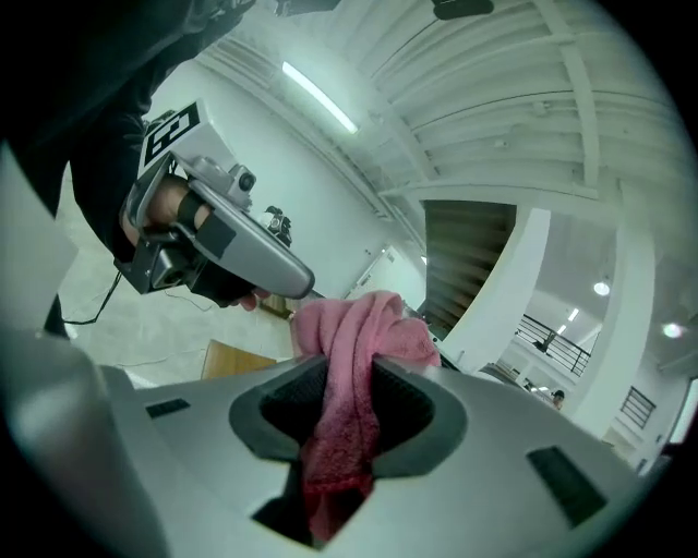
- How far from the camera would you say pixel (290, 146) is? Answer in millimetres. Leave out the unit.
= 2466
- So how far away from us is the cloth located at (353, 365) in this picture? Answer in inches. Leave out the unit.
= 3.8
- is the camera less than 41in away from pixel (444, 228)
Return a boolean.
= False
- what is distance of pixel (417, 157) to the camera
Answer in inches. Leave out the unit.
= 66.0
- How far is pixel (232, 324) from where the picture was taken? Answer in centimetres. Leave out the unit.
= 166.8
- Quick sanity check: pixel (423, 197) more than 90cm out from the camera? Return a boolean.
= True
